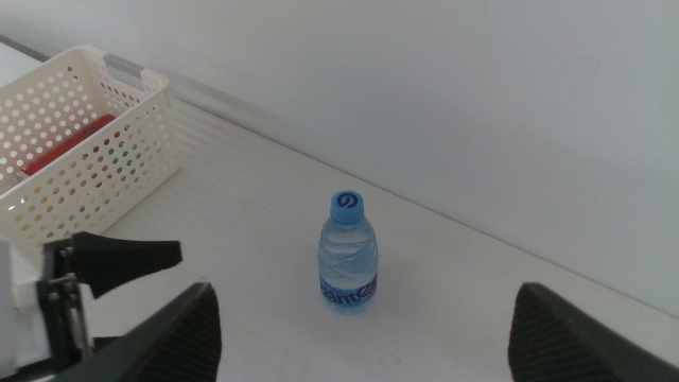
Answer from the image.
For my lab report, what is the width of the bottle? Roughly is fine. About 58 millimetres.
how far away is the bottle from the camera in this shot
Roughly is fine. About 464 millimetres.
